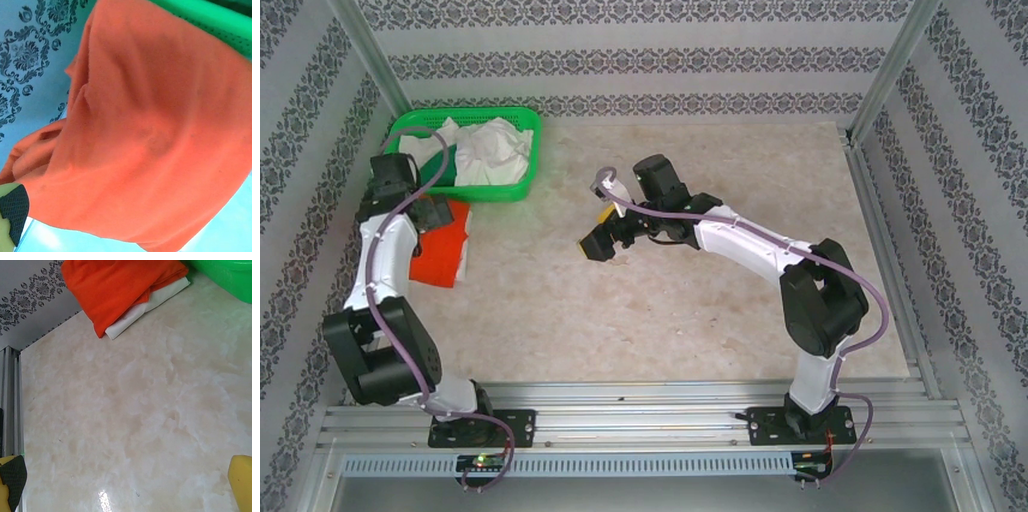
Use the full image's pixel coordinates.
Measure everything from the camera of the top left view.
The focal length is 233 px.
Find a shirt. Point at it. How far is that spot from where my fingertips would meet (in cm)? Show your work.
Where the fingertips would meet: pixel (142, 197), depth ≈ 9.4 cm
Shirt: pixel (156, 140), depth ≈ 16.5 cm
Ahead = object depth - fingertip depth = 16.5 - 9.4 = 7.1 cm
Right of the fingertips ≈ 1.1 cm
Down from the fingertips ≈ -1.5 cm
Total distance = √(ahead² + right² + down²) = √(7.1² + 1.1² + (-1.5)²) = 7.3 cm
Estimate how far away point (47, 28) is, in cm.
23.2
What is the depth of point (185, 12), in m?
0.190
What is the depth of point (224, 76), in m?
0.176
